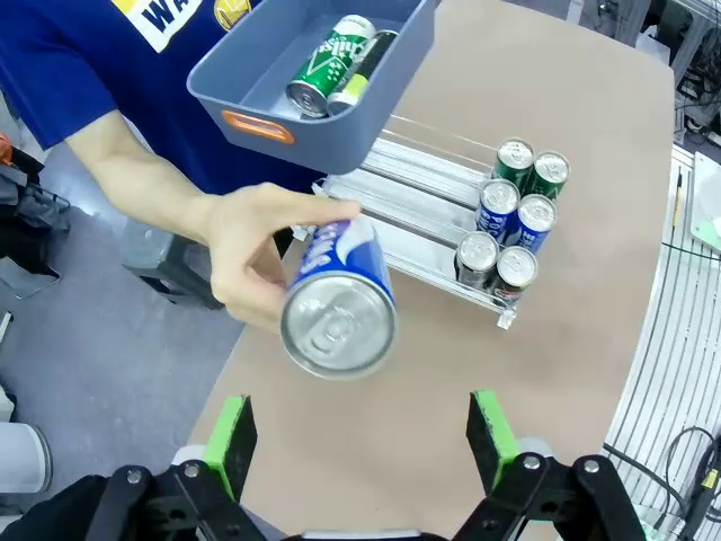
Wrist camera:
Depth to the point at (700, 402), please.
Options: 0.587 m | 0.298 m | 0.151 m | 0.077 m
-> 0.587 m
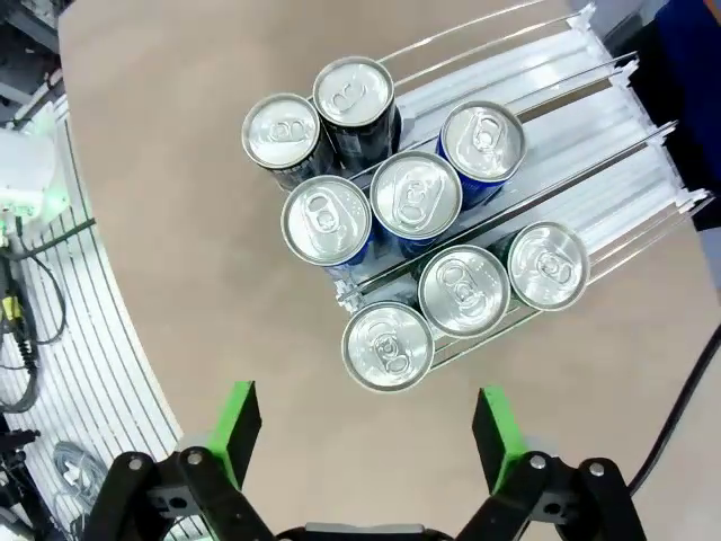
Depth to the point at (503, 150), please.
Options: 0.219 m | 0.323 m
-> 0.219 m
